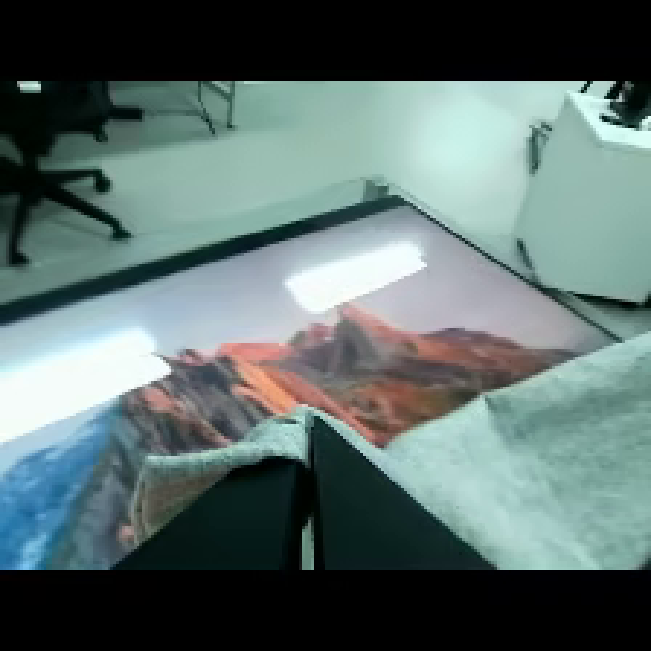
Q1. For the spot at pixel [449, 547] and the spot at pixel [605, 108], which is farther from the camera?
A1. spot at pixel [605, 108]

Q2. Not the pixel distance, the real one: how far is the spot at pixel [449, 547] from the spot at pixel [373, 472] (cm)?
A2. 2.8

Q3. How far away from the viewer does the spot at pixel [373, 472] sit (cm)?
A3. 13.3

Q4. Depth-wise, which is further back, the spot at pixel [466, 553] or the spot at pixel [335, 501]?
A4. spot at pixel [335, 501]

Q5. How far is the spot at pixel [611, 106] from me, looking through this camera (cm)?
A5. 239.3

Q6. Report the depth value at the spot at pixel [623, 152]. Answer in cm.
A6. 214.9

